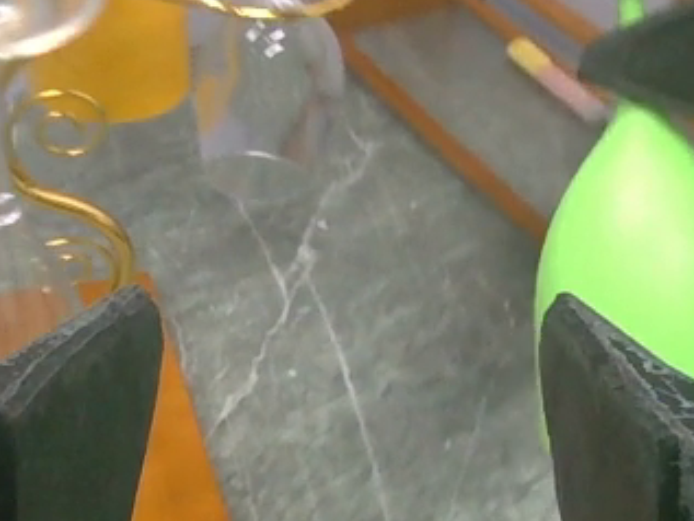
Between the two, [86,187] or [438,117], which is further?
[438,117]

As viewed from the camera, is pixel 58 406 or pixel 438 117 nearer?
pixel 58 406

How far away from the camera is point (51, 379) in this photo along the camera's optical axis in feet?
0.345

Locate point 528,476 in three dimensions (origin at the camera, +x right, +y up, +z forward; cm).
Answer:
(11.0, -12.9, 57.3)

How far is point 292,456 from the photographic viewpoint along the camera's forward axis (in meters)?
0.566

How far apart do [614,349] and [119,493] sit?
69mm

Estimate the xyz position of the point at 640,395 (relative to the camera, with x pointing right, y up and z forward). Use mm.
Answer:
(31, -14, 99)

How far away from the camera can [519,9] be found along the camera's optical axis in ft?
2.958

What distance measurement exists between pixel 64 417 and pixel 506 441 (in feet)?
1.662

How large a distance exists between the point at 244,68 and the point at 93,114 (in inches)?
3.50

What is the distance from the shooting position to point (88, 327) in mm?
124

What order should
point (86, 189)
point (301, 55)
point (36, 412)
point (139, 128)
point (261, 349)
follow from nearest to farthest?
point (36, 412), point (301, 55), point (261, 349), point (86, 189), point (139, 128)

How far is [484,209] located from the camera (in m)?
0.740

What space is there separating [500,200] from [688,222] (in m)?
0.447

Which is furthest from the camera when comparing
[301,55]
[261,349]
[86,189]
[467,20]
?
[467,20]

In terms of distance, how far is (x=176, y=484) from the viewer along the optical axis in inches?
20.59

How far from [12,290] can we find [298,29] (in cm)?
18.2

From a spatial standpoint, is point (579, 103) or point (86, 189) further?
point (579, 103)

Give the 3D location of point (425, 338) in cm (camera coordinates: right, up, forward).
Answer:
(5.4, -5.1, 64.1)

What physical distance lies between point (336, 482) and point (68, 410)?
461 mm

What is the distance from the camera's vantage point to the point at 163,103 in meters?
0.497

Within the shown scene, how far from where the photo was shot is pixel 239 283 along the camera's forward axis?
2.157 ft

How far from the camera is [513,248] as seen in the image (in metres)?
0.713
